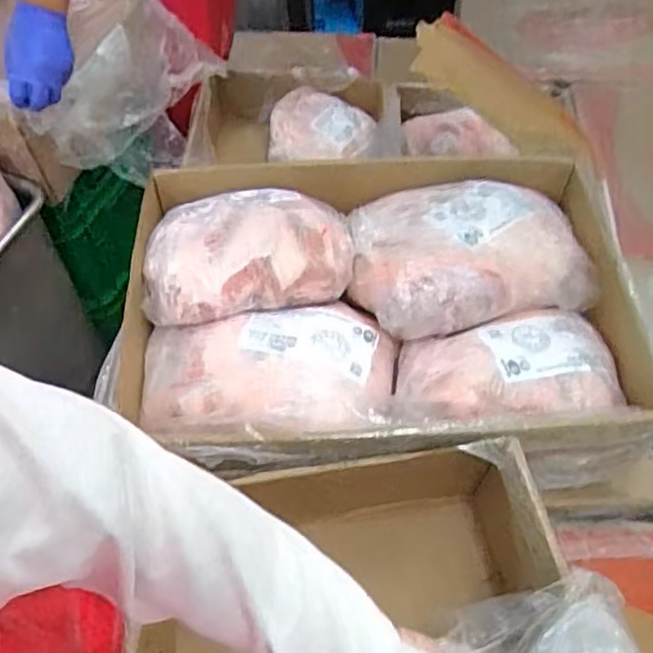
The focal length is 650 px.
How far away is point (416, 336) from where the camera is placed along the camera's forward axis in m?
0.782

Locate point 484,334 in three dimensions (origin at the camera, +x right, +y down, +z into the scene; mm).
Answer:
(186, 9, 768)

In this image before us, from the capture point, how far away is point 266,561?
35.9 cm

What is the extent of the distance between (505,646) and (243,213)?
556 mm

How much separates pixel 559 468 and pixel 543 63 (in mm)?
1115

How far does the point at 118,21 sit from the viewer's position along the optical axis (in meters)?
1.129

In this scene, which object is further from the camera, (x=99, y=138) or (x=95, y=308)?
(x=95, y=308)

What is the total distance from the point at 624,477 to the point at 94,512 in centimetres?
67.1

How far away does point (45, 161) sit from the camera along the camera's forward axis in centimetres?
102.1

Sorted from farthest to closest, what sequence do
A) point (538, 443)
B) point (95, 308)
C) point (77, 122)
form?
point (95, 308), point (77, 122), point (538, 443)

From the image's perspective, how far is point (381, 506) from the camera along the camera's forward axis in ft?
2.525

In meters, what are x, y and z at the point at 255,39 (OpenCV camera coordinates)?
(-0.196, -0.787, 1.788)

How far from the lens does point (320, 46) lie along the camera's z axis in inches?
72.43

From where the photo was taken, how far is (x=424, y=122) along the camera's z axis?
1.453 metres

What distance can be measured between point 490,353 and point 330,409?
0.196 m

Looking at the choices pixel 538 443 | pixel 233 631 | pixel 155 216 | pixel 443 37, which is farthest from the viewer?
pixel 443 37

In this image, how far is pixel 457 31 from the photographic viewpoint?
95.9cm

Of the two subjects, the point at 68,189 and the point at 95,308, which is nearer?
the point at 68,189

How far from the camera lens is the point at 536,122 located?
968 millimetres

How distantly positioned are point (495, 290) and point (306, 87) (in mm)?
859

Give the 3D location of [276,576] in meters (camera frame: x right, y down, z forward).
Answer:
(-0.028, 0.139, 0.363)

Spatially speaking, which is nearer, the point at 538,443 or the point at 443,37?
the point at 538,443

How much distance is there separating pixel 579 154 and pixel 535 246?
0.878 ft
